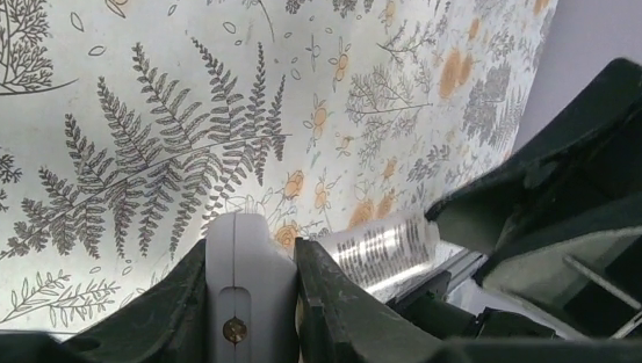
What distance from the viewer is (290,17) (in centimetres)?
25.3

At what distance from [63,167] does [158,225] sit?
58 mm

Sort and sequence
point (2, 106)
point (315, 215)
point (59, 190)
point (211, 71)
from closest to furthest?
point (2, 106) < point (59, 190) < point (211, 71) < point (315, 215)

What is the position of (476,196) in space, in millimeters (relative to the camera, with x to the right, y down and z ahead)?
(58, 6, 195)

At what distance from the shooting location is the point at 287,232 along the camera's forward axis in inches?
12.40

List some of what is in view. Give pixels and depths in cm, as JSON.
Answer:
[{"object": "silvery battery", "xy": [381, 253], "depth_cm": 18.8}]

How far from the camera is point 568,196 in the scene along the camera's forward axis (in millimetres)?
226

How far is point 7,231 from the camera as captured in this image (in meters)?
0.16

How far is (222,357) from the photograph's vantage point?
101 mm

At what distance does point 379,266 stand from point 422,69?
264mm

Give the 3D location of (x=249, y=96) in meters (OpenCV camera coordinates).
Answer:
(-0.036, -0.042, 0.244)

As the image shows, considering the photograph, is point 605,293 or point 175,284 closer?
point 175,284

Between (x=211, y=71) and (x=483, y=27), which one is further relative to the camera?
(x=483, y=27)

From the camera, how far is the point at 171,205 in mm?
222

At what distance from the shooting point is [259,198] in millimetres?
278

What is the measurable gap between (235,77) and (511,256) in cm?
14.1

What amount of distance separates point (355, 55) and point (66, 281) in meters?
0.21

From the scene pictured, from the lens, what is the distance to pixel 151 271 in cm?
22.3
